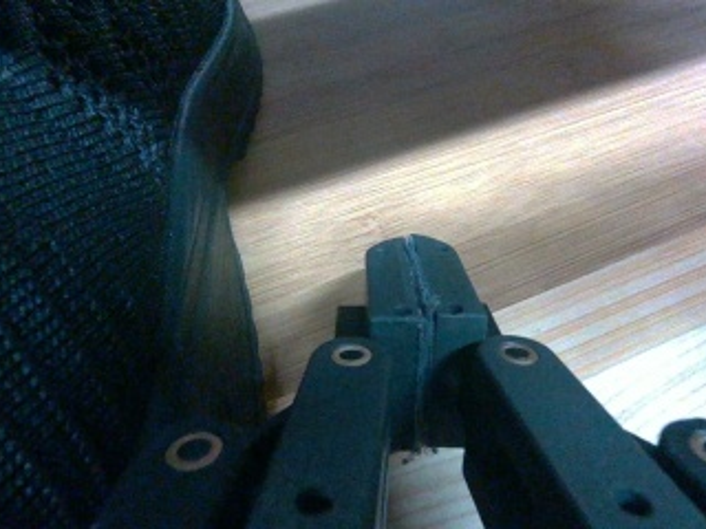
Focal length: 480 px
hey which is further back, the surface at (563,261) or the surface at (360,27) The surface at (360,27).
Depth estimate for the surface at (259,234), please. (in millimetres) Around 134mm.
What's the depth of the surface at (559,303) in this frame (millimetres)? Around 117mm.
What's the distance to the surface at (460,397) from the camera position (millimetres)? Around 79mm.
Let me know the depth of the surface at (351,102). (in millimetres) Around 163mm.
